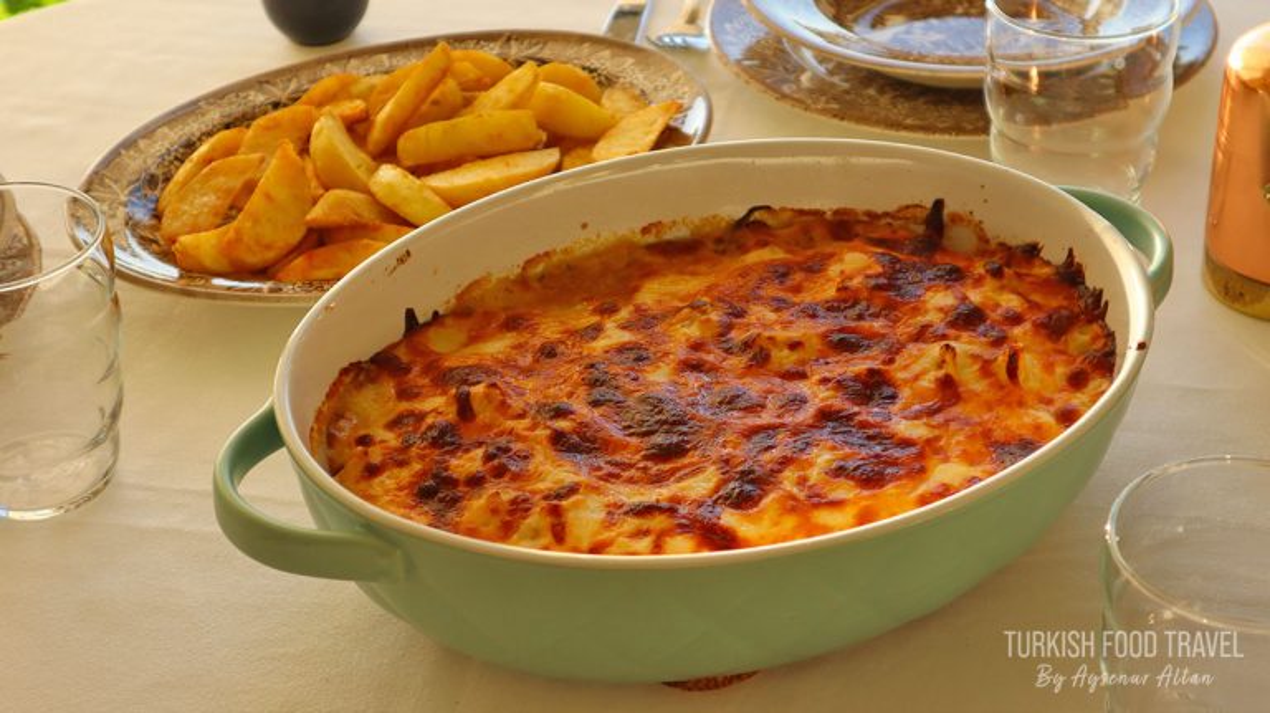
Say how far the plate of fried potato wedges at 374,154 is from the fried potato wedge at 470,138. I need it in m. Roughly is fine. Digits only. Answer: 0.05
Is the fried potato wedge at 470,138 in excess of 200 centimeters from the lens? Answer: no
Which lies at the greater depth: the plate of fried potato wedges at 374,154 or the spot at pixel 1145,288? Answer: plate of fried potato wedges at 374,154
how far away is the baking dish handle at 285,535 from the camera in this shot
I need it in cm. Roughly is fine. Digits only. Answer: 75
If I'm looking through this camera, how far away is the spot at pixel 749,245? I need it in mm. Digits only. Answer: 932
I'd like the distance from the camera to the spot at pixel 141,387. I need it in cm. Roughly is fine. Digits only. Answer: 97
